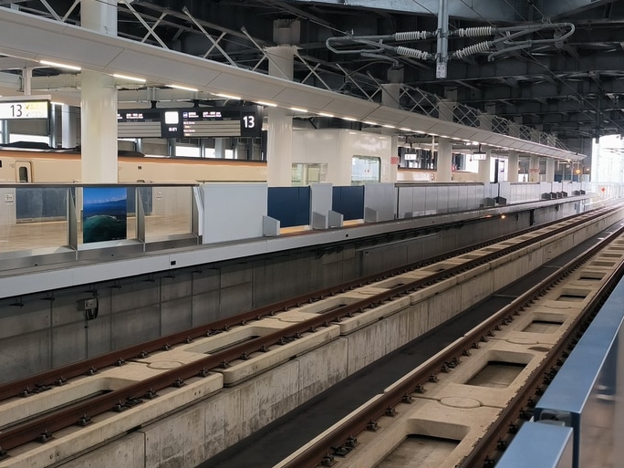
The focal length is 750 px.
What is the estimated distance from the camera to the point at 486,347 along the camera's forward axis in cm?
1157

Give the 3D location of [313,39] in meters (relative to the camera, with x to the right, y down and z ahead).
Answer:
(0.01, -5.30, 20.70)

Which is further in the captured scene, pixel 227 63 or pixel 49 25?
pixel 227 63

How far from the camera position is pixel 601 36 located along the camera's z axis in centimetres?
2137

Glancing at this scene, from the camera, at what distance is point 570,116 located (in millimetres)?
48197

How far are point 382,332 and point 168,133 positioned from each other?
15846 mm

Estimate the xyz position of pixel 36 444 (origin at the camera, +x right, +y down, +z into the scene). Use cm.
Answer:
(-249, 191, 658)

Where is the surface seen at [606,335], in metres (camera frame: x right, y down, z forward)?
(0.88, 0.31, 2.37)

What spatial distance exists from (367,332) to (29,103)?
11.0 meters

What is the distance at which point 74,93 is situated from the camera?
21.6 m

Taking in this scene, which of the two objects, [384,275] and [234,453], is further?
[384,275]

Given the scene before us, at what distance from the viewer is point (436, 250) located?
24480mm

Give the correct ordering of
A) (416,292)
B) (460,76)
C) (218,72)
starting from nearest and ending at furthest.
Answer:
(416,292) → (218,72) → (460,76)

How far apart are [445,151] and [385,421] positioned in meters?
31.5

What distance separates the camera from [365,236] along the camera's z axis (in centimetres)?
1903

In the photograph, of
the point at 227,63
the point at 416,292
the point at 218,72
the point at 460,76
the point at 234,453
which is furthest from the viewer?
the point at 460,76

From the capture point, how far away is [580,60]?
25.9m

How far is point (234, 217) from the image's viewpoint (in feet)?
46.9

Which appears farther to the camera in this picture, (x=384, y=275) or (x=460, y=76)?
(x=460, y=76)

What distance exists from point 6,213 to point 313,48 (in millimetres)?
13977

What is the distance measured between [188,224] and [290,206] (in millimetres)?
4049

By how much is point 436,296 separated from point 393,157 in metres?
20.4

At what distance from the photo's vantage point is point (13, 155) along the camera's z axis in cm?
1872
